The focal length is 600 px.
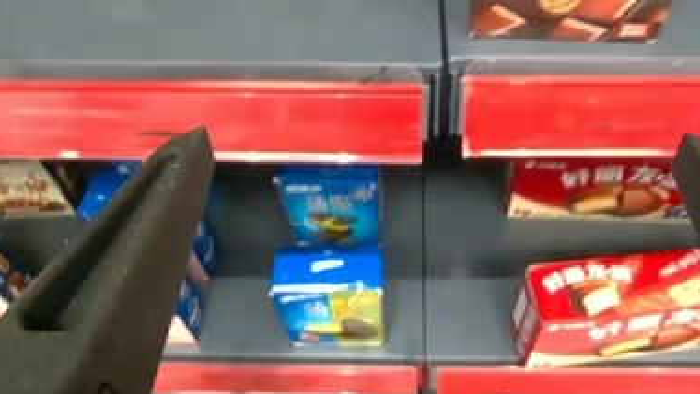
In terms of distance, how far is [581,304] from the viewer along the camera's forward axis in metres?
0.518

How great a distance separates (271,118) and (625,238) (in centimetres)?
50.1

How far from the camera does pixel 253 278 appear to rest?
2.136 ft

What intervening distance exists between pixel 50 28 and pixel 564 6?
0.260 metres

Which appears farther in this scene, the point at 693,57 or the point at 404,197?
the point at 404,197

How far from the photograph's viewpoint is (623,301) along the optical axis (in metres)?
0.515

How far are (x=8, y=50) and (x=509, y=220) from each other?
52.3 centimetres

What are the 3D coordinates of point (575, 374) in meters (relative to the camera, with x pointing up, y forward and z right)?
(-0.177, 0.588, 0.227)

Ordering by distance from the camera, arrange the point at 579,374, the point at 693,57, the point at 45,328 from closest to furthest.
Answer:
the point at 45,328 → the point at 693,57 → the point at 579,374

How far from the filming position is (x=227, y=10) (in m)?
0.324

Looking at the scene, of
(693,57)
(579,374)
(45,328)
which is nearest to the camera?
(45,328)

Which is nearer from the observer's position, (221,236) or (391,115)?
(391,115)

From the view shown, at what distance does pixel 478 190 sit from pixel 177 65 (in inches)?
18.62

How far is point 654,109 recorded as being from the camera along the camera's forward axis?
0.278m

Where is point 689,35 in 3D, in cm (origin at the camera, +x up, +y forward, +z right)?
(8.0, 27.9, 16.9)

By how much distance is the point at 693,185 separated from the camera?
0.111 meters

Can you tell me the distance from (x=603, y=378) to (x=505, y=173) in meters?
0.250

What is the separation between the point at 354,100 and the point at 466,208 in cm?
43.0

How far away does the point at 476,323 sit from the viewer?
620 millimetres

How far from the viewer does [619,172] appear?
24.00 inches

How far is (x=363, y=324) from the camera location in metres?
0.577

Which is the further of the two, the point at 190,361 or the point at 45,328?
the point at 190,361

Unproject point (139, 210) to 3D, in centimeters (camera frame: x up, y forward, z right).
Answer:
(-0.2, 10.0, -3.3)
